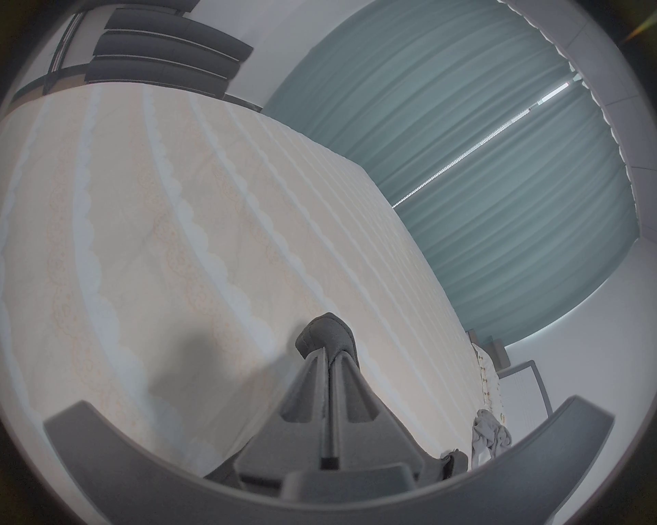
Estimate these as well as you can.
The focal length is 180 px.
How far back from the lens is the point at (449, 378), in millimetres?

347 millimetres

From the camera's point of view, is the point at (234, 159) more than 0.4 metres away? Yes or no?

no

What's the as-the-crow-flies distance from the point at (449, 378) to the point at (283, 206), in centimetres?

54.0 centimetres

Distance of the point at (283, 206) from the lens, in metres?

0.209 metres

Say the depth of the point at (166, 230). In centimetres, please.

9.5 centimetres

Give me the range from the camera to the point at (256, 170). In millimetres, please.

207 millimetres

